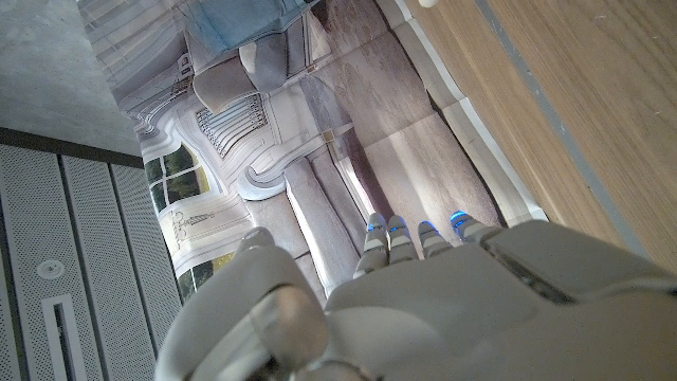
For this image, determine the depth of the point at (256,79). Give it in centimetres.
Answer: In this image, the depth of the point at (256,79) is roughly 62 cm.
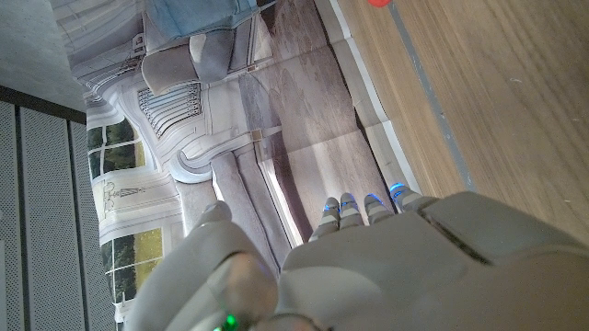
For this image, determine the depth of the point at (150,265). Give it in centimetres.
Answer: In this image, the depth of the point at (150,265) is roughly 55 cm.
